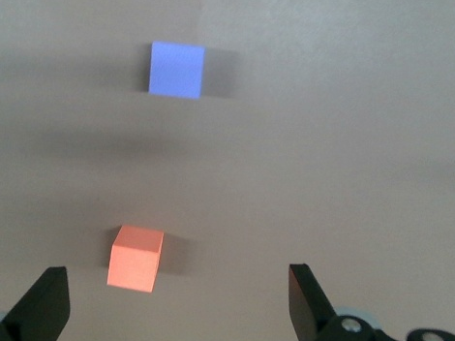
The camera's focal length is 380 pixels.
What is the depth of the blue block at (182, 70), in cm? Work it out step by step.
True span ≈ 6.0 cm
Edges: (150, 67), (202, 72)
Span in pixels = √((202 − 150)² + (72 − 67)²) = 52 px
Depth = focal length × true span / span in pixels = 380 × 6.0 / 52 = 43.8 cm
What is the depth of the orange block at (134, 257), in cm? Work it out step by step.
True span ≈ 8.1 cm
Edges: (129, 287), (140, 227)
Span in pixels = √((140 − 129)² + (287 − 227)²) = 61 px
Depth = focal length × true span / span in pixels = 380 × 8.1 / 61 = 50.5 cm
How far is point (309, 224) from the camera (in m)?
0.536
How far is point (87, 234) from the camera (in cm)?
55.1
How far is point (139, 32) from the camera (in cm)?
47.9
